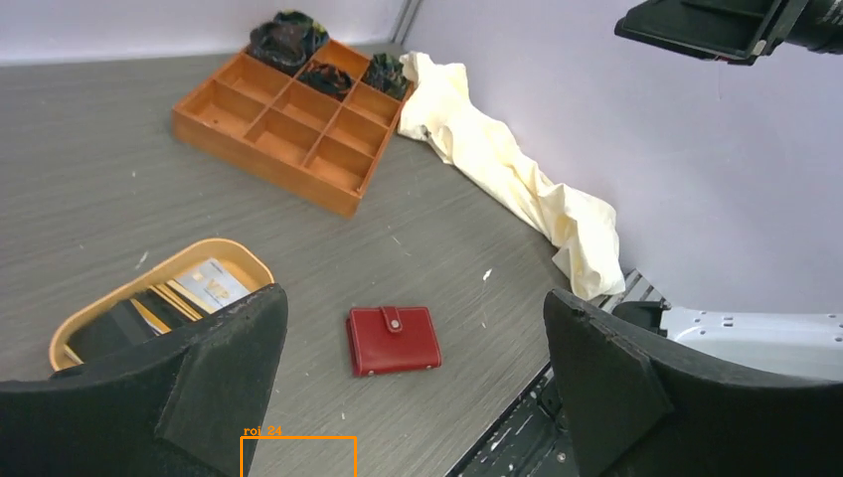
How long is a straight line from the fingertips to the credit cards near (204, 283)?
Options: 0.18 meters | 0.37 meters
0.37 meters
